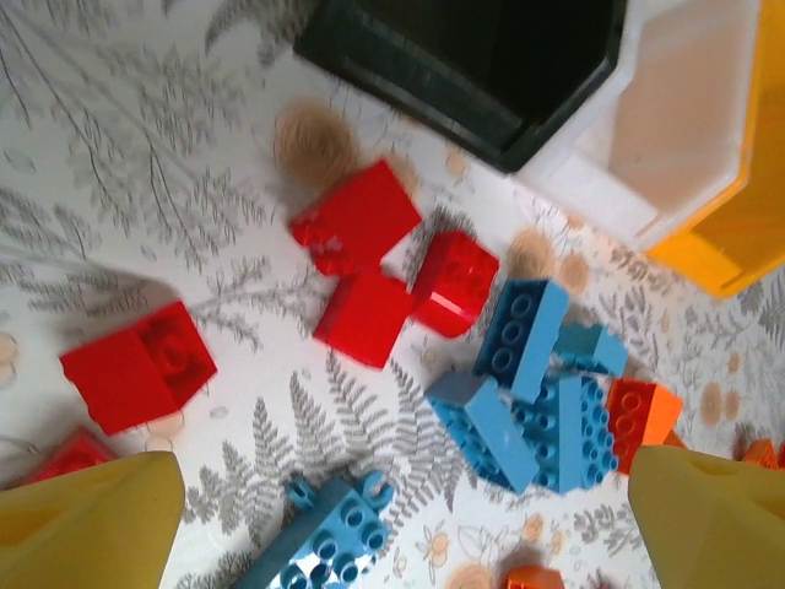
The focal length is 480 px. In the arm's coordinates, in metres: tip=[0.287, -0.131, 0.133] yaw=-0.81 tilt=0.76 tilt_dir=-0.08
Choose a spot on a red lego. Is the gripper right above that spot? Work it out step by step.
Red lego: at (137, 374)
Where the gripper would land: (233, 388)
Error right in the picture ≈ -0.037 m
Error up in the picture ≈ 0.012 m
Picture right, in the arm's axes = (cos(yaw), sin(yaw)) = (cos(-0.81), sin(-0.81)) = (0.689, -0.724)
Picture up, in the arm's axes = (-sin(yaw), cos(yaw)) = (0.724, 0.689)
Move = error right × picture right + error up × picture up = -0.037 × (0.689, -0.724) + 0.012 × (0.724, 0.689) = (-0.017, 0.035) m
Goal = tip + move = (0.287, -0.131) + (-0.017, 0.035) = (0.270, -0.096) m
Distance to move = √((-0.017)² + 0.035²) = 0.039 m
Lined up (within 0.02 m)? 0.039 ≥ 0.02, so no
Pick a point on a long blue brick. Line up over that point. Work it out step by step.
Long blue brick: at (513, 356)
Where the gripper would land: (233, 388)
Error right in the picture ≈ 0.136 m
Error up in the picture ≈ 0.005 m
Picture right, in the arm's axes = (cos(yaw), sin(yaw)) = (cos(-0.81), sin(-0.81)) = (0.689, -0.724)
Picture up, in the arm's axes = (-sin(yaw), cos(yaw)) = (0.724, 0.689)
Move = error right × picture right + error up × picture up = 0.136 × (0.689, -0.724) + 0.005 × (0.724, 0.689) = (0.097, -0.095) m
Goal = tip + move = (0.287, -0.131) + (0.097, -0.095) = (0.384, -0.226) m
Distance to move = √(0.097² + (-0.095)²) = 0.136 m
Lined up before moving (within 0.02 m)? 0.136 ≥ 0.02, so no
